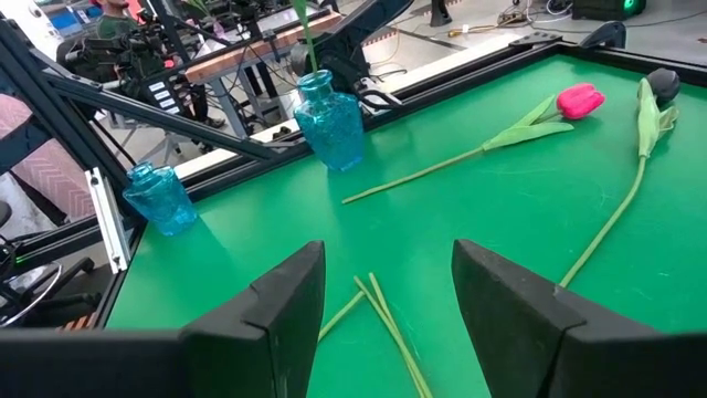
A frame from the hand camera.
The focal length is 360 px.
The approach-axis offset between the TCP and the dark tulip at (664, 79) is 31 centimeters.
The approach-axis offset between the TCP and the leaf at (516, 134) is 32 centimeters.
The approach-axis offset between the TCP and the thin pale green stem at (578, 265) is 14 centimeters.
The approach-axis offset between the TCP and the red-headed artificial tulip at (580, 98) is 33 centimeters.
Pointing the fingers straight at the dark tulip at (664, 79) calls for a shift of 32 centimeters right and 4 centimeters up.
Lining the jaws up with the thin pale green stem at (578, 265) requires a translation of 16 centimeters right and 9 centimeters down.
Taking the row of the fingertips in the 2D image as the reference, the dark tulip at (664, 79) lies above it.
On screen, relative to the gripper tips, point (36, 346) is lower.
